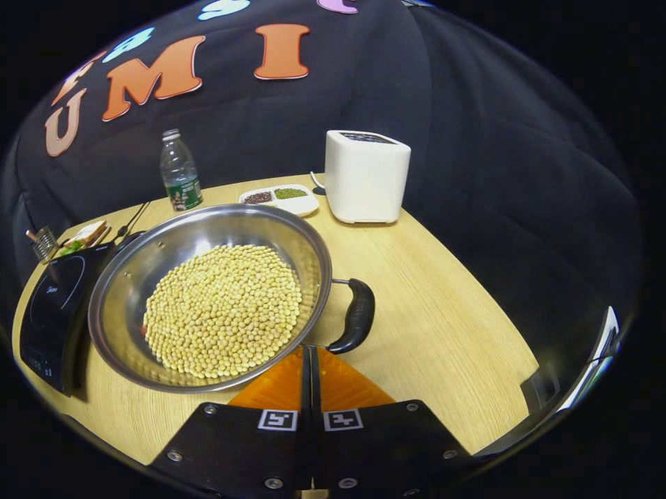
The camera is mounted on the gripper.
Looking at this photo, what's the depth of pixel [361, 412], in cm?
6.3cm
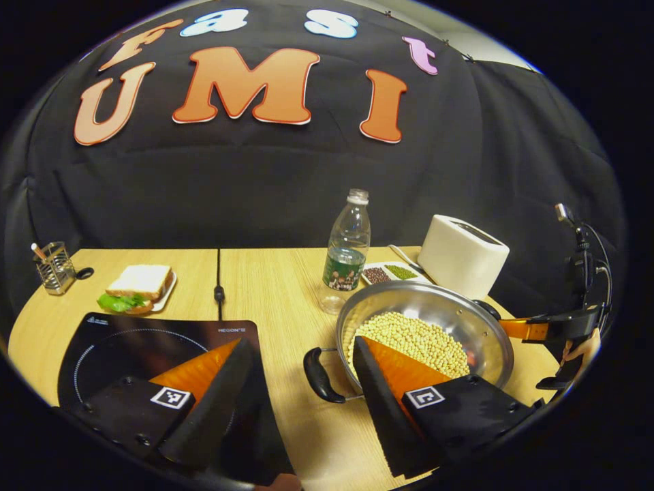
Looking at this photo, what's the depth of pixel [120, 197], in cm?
39.6cm
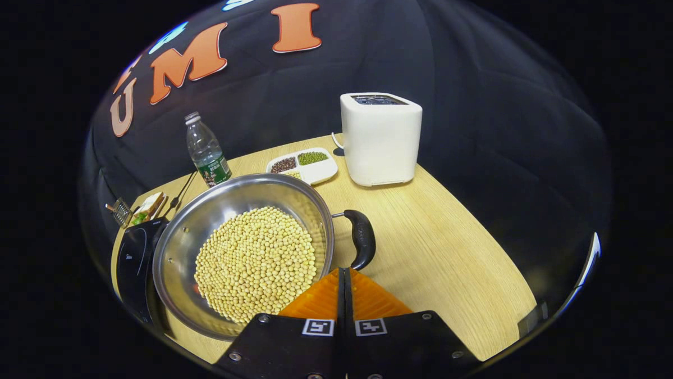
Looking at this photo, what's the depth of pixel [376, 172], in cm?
29.5cm
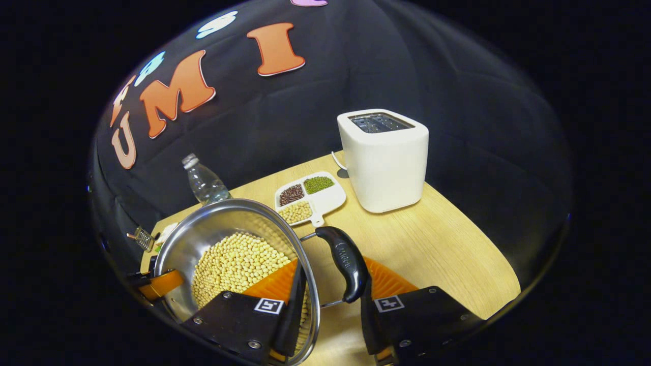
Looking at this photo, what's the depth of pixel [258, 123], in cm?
49.5cm
